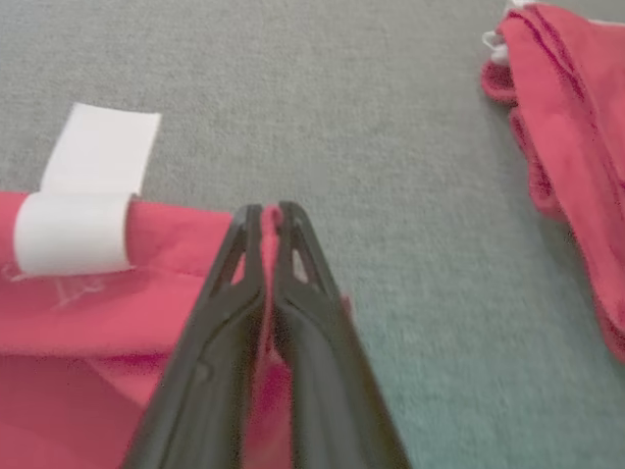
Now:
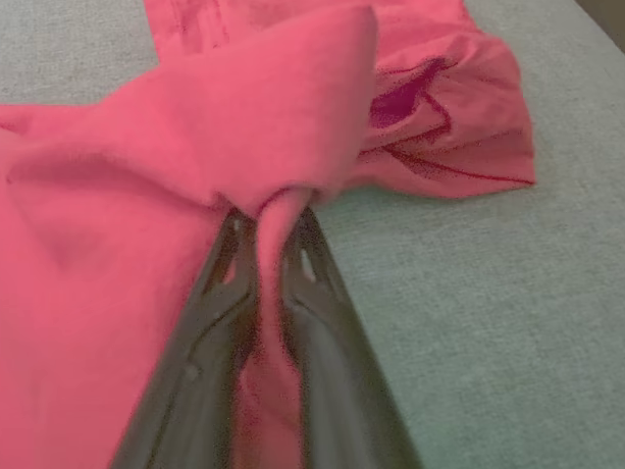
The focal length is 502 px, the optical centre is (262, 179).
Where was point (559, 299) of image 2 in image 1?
out of view
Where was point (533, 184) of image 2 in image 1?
out of view
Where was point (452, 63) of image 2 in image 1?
out of view
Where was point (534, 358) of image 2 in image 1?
out of view
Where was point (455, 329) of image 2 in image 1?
out of view
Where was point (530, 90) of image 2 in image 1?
out of view
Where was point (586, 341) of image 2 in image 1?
out of view
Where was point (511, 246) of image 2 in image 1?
out of view
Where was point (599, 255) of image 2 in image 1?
out of view
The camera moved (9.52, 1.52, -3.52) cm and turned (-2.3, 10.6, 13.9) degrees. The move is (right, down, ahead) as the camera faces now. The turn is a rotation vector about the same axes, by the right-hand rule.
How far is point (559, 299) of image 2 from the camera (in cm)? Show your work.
In image 1: out of view, so can't triangulate
Depth ≈ 19.3 cm
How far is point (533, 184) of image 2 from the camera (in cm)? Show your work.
In image 1: out of view, so can't triangulate
Depth ≈ 22.0 cm
